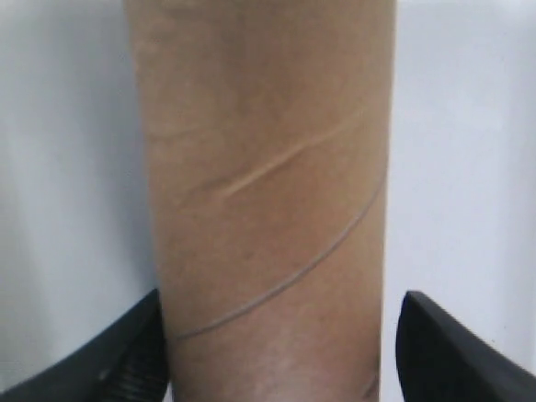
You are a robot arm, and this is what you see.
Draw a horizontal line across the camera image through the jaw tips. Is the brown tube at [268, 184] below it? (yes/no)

No.

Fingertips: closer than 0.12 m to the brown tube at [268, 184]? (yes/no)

Yes.

